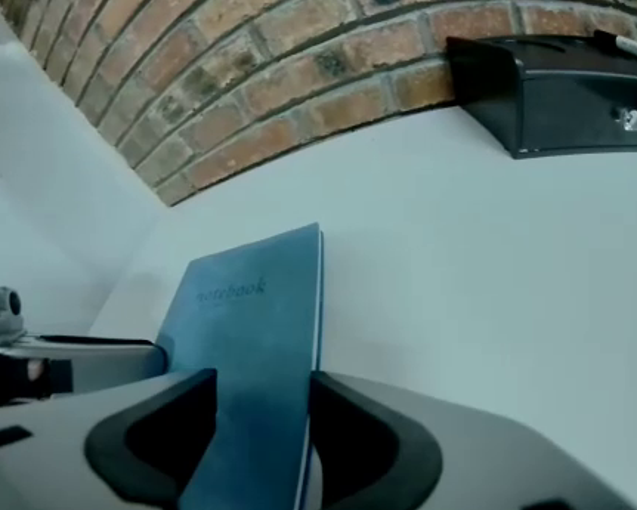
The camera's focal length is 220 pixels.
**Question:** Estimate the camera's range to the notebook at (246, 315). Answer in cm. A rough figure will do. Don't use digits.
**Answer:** Twelve centimetres.

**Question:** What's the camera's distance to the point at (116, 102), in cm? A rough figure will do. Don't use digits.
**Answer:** Twenty-four centimetres.

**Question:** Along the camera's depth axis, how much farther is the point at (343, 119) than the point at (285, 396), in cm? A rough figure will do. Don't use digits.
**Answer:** Eighteen centimetres.

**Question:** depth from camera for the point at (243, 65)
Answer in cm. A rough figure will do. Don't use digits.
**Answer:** Twenty-three centimetres.

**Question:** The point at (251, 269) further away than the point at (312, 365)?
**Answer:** Yes.

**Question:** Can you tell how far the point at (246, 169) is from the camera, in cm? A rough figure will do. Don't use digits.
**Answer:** Thirty-five centimetres.

